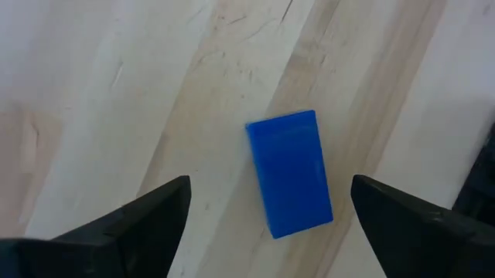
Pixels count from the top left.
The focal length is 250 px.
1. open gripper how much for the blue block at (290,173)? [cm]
That'd be about 3.5 cm.
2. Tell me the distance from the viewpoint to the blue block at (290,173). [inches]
I'd say 5.0 in.
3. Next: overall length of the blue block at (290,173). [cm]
I'd put the blue block at (290,173) at 6.0 cm.
